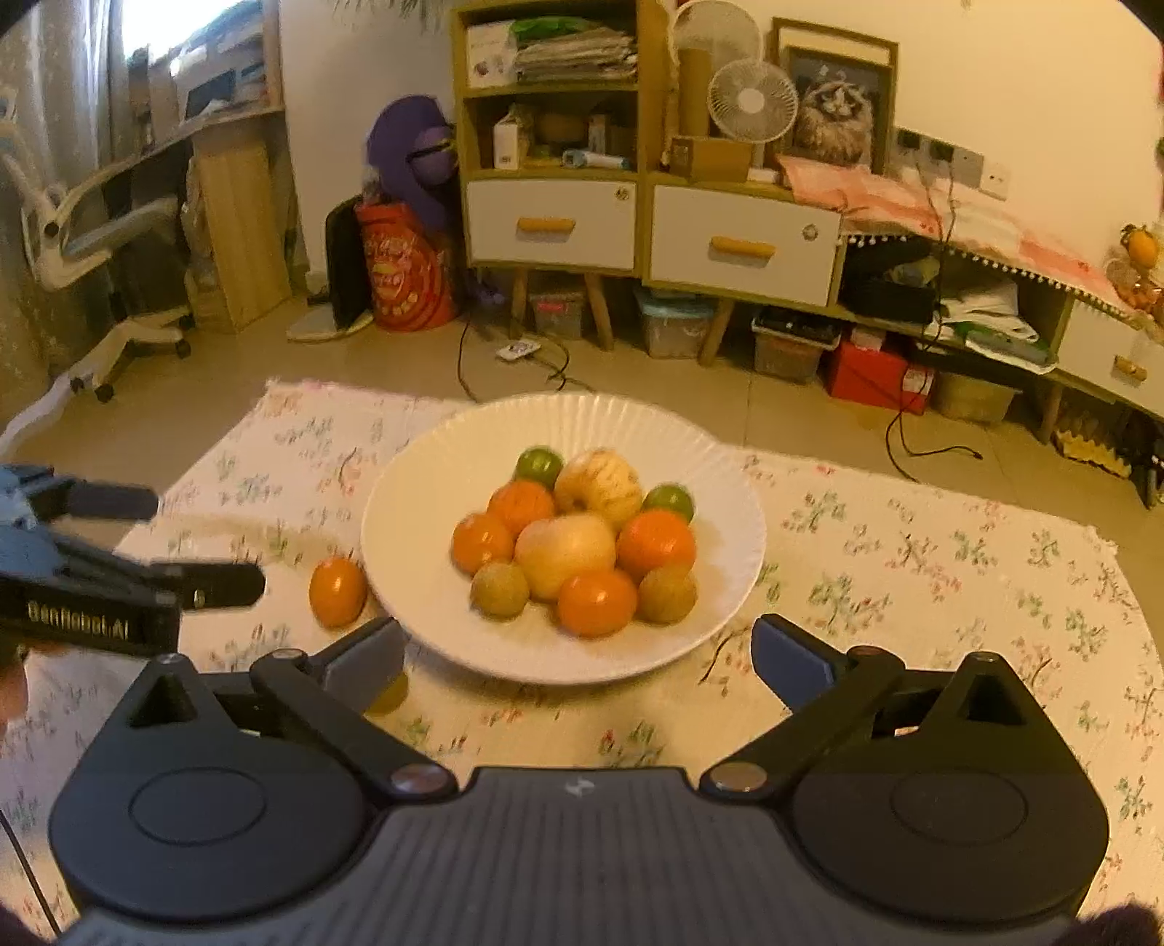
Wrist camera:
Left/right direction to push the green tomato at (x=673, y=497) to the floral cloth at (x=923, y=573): right.
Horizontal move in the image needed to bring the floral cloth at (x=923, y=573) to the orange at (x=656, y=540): left.
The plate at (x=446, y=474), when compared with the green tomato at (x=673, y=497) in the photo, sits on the left.
